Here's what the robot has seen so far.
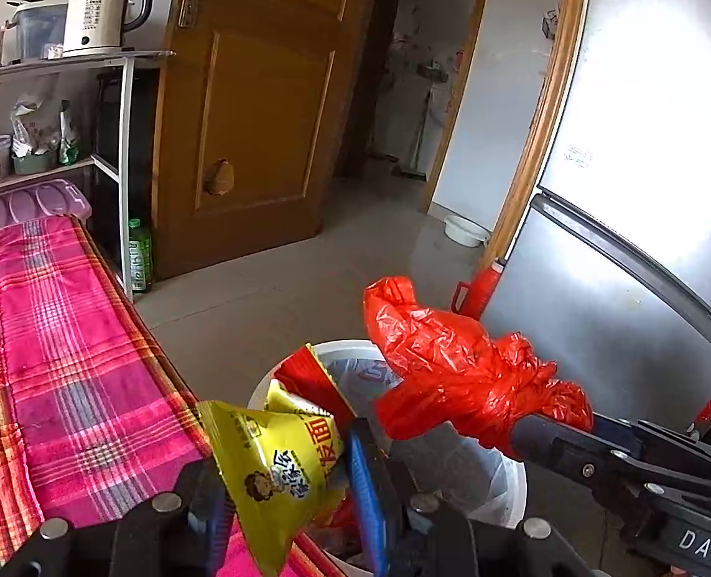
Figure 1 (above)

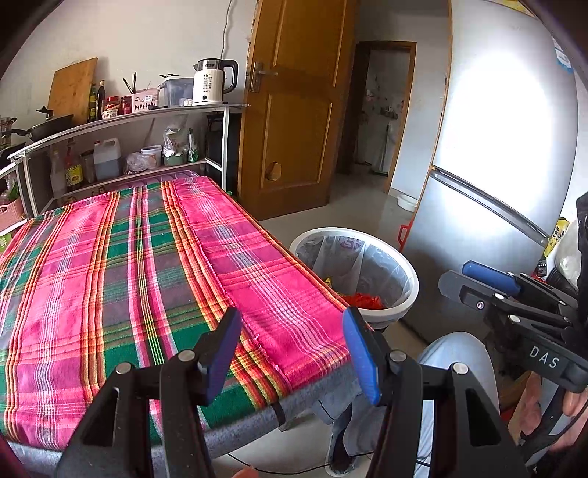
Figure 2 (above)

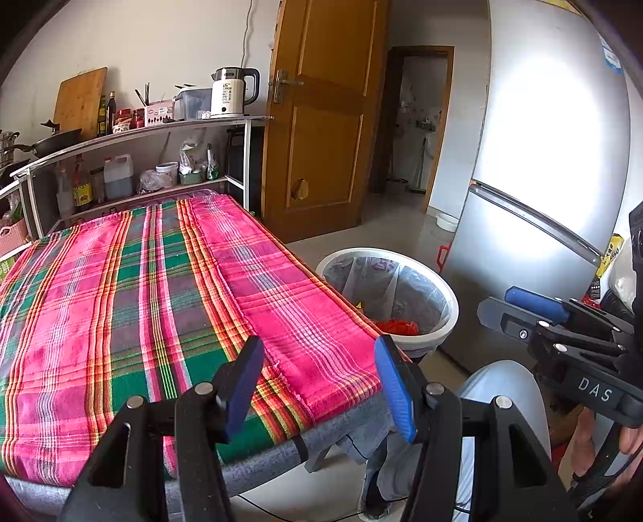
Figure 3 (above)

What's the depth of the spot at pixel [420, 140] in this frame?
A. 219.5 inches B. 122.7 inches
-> B
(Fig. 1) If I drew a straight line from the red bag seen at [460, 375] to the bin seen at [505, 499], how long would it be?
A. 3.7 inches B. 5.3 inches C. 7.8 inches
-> C
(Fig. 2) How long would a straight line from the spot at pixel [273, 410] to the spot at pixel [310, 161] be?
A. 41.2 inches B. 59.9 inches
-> B
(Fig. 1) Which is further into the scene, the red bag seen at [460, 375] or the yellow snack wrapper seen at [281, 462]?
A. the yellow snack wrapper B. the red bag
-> B
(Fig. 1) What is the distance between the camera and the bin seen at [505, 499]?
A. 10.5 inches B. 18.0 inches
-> A
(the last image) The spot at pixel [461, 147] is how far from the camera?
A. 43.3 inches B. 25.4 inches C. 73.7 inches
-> C
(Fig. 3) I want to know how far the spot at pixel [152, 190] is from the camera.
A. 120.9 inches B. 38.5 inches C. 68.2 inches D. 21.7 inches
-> B
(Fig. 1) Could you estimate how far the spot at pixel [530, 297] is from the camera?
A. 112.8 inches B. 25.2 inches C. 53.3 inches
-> B
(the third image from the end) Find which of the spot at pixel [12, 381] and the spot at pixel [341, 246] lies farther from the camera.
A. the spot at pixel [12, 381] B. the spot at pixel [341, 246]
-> B
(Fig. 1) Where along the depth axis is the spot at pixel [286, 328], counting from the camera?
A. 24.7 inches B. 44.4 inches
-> B
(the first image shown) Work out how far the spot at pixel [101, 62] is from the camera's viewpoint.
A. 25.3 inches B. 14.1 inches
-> A
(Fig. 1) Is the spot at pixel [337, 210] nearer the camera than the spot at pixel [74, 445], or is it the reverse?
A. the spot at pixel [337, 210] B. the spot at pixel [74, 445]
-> B
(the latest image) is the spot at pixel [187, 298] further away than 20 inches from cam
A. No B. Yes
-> A
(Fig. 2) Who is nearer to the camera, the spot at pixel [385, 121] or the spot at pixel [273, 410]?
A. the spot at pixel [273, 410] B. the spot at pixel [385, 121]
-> A
